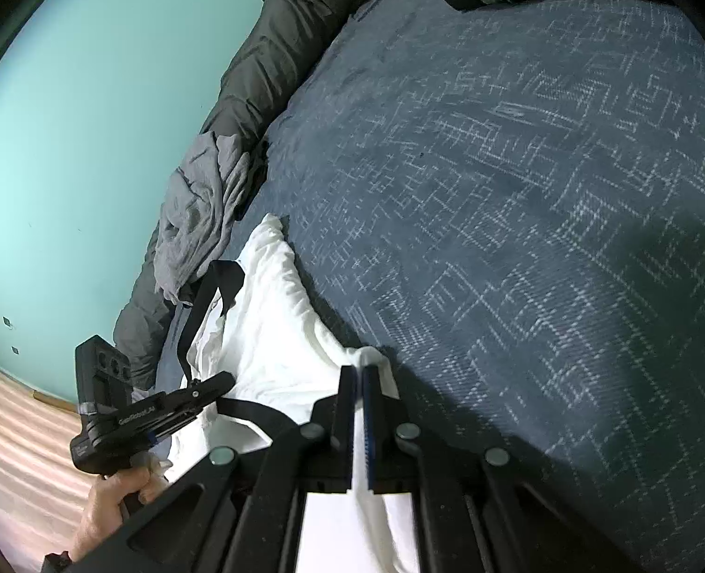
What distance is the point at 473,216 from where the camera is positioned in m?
0.12

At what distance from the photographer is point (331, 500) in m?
0.11

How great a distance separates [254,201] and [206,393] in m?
0.34

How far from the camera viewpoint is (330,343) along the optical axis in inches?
6.04

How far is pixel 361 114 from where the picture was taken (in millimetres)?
244

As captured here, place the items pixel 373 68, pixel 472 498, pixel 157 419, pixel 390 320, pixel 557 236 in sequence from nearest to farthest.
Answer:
1. pixel 472 498
2. pixel 557 236
3. pixel 390 320
4. pixel 157 419
5. pixel 373 68

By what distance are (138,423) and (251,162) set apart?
0.55 metres

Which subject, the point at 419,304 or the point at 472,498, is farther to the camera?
the point at 419,304

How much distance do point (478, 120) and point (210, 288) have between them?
0.44 meters

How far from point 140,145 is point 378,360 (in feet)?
3.76

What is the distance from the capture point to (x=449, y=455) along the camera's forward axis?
0.213 ft

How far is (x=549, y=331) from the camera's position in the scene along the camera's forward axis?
0.257 ft

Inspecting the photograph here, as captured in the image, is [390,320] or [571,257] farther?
[390,320]

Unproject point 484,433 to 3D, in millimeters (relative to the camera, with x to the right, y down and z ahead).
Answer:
(47, 52, 85)

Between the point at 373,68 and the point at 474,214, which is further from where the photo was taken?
the point at 373,68

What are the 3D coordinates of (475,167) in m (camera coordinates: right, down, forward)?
(0.060, -0.060, 0.125)

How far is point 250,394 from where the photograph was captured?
209 mm

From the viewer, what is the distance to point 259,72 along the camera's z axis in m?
0.54

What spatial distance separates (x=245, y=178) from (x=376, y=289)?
51.9cm

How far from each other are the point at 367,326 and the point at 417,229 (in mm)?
58

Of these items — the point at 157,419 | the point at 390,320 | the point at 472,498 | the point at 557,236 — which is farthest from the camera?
the point at 157,419

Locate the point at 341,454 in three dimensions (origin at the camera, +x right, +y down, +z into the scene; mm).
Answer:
(-3, 48, 73)

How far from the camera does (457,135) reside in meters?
0.14
